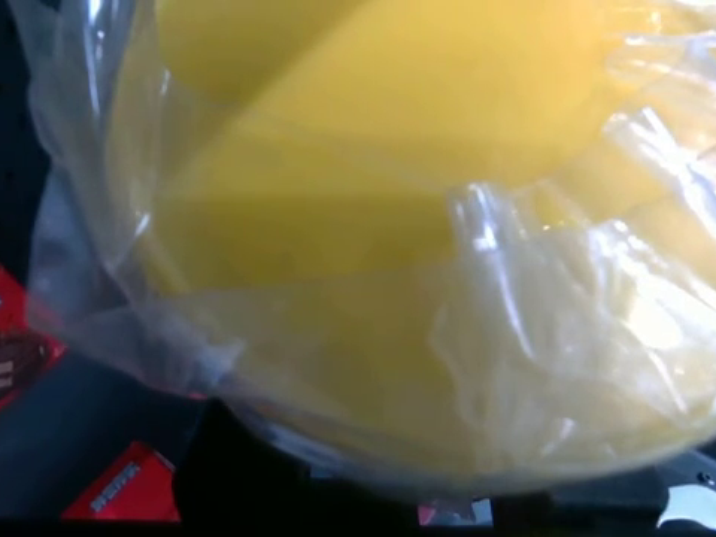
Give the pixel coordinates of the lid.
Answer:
[440,224]

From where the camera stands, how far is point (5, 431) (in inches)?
12.09

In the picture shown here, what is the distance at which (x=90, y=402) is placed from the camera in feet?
1.066

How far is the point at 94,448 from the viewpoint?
31.1 cm

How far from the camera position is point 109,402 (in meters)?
0.328
